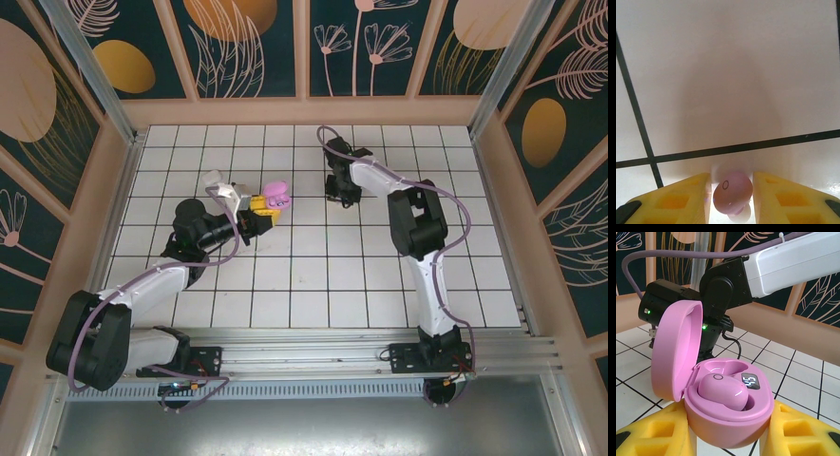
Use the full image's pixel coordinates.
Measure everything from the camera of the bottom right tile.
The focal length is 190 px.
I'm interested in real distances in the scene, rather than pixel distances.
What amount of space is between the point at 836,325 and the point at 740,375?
696 millimetres

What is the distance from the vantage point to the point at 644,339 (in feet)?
1.848

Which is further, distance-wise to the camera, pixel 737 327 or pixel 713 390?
pixel 737 327

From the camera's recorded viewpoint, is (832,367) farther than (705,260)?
No

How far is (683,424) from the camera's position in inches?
2.58

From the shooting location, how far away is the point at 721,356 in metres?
0.567

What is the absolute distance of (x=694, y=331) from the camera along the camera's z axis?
0.110 metres

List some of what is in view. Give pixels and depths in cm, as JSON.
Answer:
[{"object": "charging case", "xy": [728, 418], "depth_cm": 6.5}, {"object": "small lit display", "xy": [750, 381], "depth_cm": 9.2}]

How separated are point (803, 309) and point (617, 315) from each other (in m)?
0.645

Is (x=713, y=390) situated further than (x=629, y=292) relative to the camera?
No

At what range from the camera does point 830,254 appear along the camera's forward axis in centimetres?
22.1

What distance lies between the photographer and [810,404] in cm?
45.1

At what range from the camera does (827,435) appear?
0.200 ft

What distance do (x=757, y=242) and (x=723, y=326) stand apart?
1.832 ft

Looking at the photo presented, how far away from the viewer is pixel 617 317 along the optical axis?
1.844 feet

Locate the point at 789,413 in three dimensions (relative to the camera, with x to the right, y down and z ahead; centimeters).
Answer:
(2.5, 2.8, 7.5)

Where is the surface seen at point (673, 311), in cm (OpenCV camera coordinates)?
(-2.1, -1.2, 7.0)

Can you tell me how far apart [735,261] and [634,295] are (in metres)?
0.486
